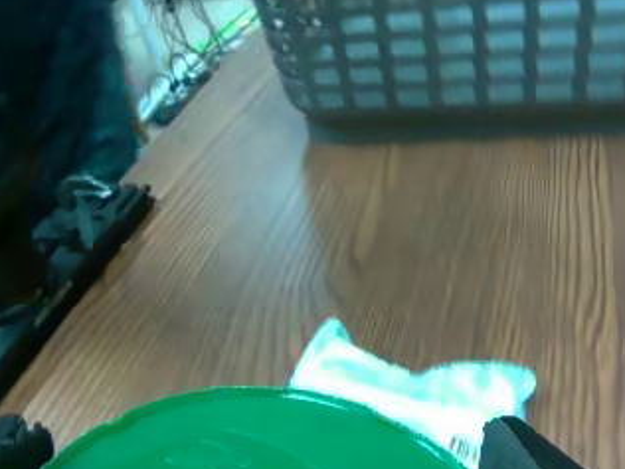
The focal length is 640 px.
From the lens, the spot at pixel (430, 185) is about 0.56 metres away.
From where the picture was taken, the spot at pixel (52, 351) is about 0.45 metres away.
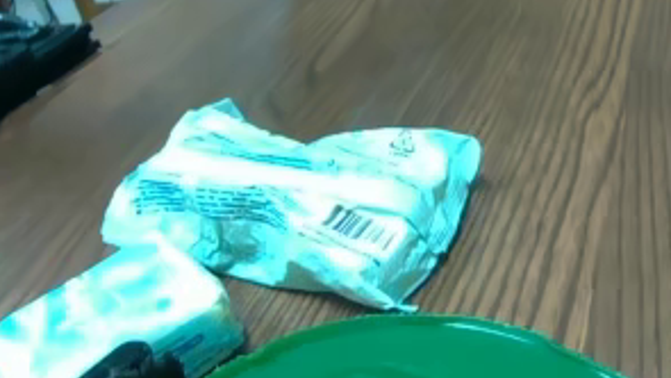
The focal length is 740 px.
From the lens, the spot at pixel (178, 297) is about 0.23 metres away.
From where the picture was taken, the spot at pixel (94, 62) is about 0.52 metres away.
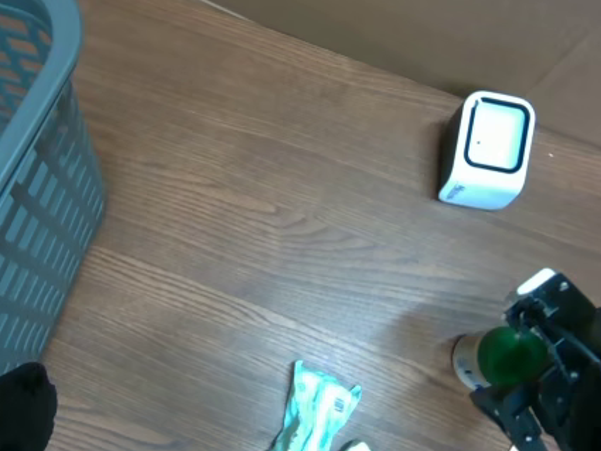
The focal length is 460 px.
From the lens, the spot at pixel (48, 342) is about 0.48 metres away.
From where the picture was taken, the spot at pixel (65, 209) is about 0.39 metres away.
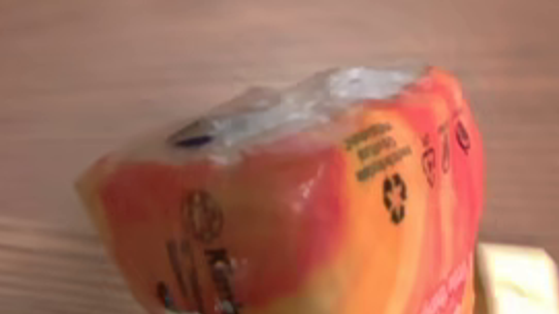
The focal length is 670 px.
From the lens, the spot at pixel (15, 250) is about 0.32 metres away.
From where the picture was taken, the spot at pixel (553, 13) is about 0.38 metres away.
